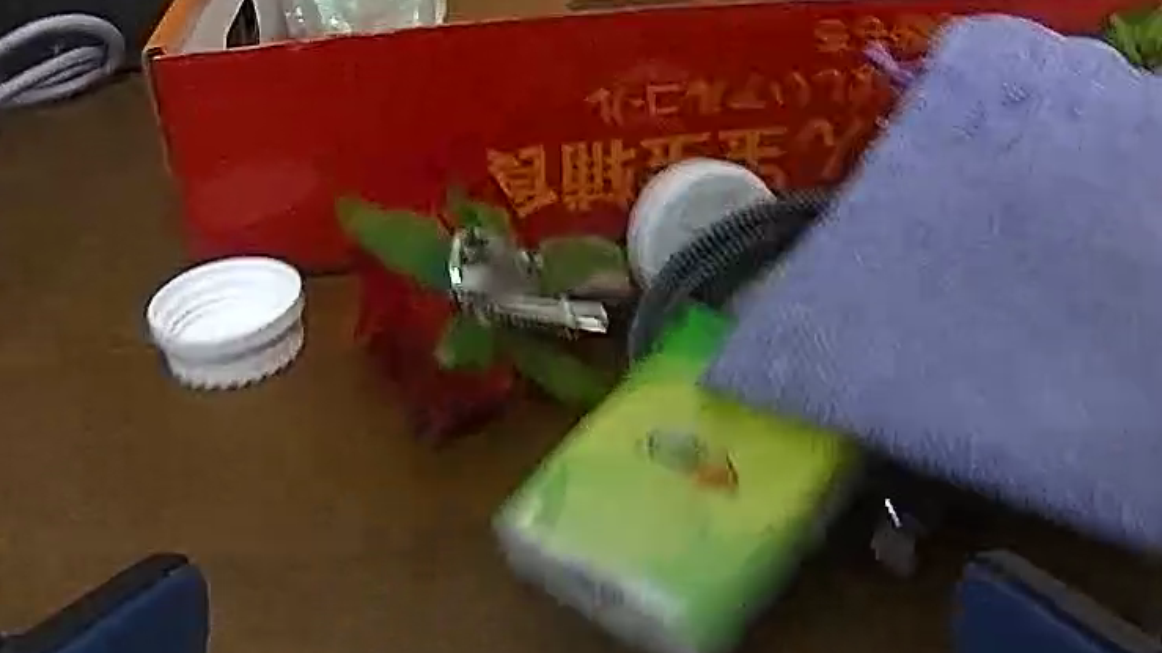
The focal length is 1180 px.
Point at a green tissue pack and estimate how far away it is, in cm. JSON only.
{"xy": [676, 496], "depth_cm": 20.4}
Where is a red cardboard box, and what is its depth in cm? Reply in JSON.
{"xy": [433, 103], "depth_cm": 29.8}
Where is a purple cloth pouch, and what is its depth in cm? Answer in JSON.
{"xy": [1030, 291], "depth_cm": 22.2}
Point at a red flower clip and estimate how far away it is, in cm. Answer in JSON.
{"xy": [480, 307], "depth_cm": 24.9}
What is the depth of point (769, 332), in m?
0.22
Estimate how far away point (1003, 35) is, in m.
0.28
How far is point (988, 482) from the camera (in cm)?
19.1
